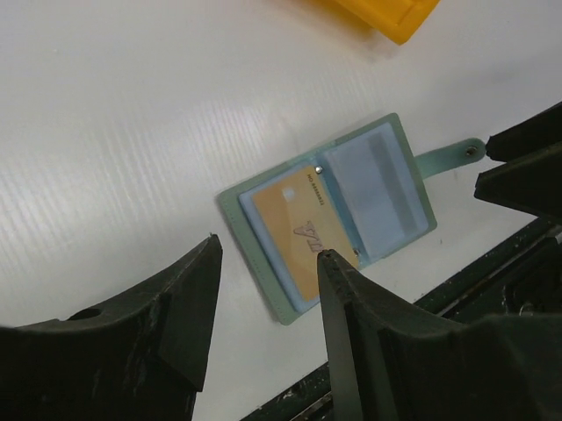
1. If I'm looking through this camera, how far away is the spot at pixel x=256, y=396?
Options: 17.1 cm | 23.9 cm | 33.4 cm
23.9 cm
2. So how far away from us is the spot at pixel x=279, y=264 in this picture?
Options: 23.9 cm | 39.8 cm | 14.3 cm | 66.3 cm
23.9 cm
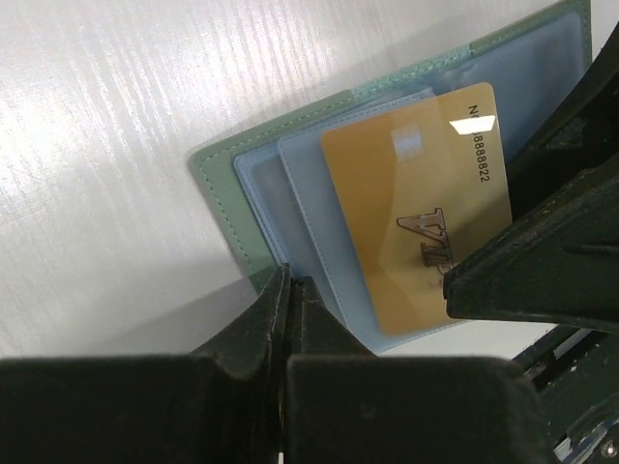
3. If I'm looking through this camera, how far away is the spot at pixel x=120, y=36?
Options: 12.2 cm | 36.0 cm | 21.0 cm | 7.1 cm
12.2 cm
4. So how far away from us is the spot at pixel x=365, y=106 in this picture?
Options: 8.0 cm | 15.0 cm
15.0 cm
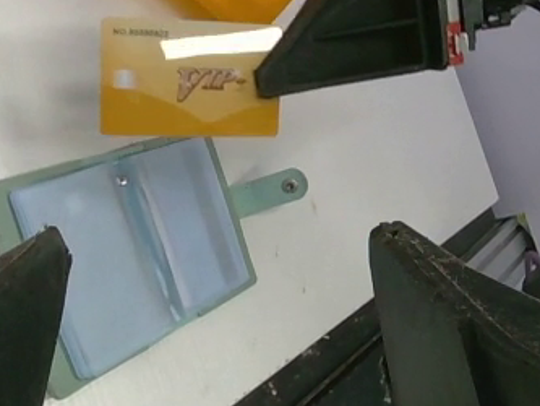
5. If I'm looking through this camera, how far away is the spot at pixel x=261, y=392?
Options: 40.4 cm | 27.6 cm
40.4 cm
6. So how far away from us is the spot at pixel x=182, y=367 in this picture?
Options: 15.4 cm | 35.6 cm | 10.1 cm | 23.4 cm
35.6 cm
